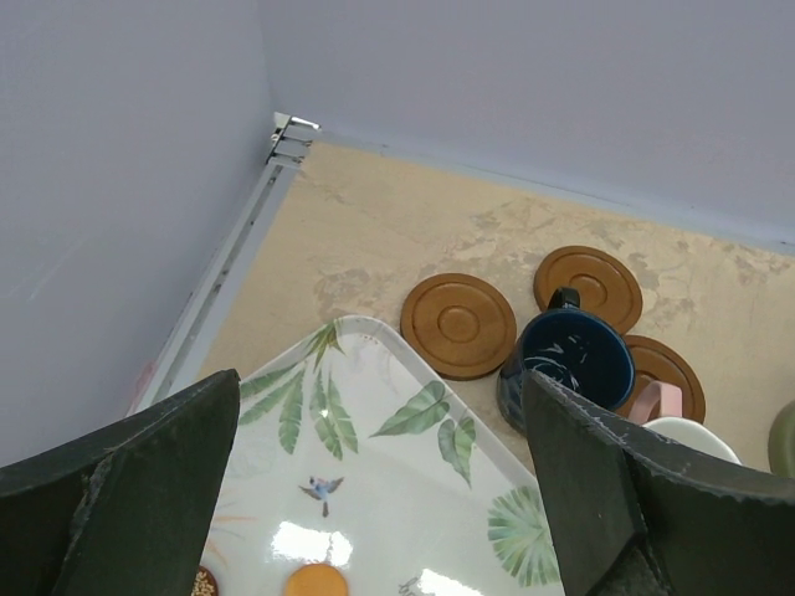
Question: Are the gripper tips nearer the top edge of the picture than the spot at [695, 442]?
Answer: yes

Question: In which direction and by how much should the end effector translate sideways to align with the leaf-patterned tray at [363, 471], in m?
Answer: left by 0.025

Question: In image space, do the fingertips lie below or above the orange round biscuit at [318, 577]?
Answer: above

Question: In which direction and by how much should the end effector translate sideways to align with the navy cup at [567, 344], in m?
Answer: right by 0.144

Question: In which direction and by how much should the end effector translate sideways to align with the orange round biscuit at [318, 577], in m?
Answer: left by 0.053

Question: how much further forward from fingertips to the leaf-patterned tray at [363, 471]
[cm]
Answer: 7.5

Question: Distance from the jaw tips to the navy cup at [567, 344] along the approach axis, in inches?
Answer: 6.3

